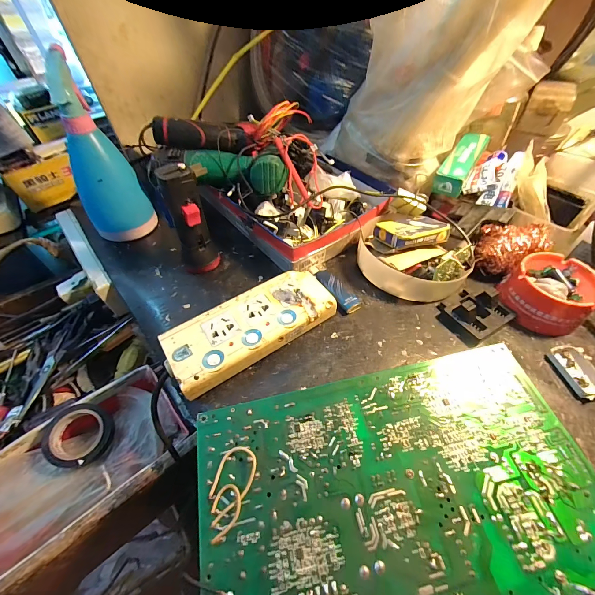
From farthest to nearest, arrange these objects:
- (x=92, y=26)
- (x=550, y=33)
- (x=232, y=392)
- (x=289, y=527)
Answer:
1. (x=550, y=33)
2. (x=92, y=26)
3. (x=232, y=392)
4. (x=289, y=527)

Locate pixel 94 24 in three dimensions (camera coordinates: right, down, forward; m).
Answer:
(-0.249, -0.334, 0.358)

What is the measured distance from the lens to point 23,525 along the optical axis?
0.931 ft

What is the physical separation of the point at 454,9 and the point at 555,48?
0.822 ft

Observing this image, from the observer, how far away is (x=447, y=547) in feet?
0.610

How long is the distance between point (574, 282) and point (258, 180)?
383 millimetres

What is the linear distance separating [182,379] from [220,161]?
0.933 feet

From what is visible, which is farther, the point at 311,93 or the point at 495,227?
the point at 311,93

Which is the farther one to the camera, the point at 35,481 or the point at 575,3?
the point at 575,3

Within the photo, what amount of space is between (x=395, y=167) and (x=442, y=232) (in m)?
0.115

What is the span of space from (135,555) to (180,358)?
74.8cm

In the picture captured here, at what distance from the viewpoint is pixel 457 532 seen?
0.190m

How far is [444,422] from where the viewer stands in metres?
0.230

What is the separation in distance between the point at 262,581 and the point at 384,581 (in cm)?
7.3

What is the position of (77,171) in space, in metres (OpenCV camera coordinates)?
(-0.266, -0.153, 0.354)

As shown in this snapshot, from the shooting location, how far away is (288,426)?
0.229 metres

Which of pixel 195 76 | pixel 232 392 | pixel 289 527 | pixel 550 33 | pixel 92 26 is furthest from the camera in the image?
pixel 195 76

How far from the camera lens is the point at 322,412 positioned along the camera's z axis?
0.236m

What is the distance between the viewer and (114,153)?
37.0 centimetres

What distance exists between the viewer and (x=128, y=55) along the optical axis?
1.326 ft

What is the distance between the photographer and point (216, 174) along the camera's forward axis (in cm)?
38.9

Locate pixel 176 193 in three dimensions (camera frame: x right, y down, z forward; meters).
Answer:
(-0.124, -0.107, 0.300)

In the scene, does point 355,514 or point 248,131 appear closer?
point 355,514
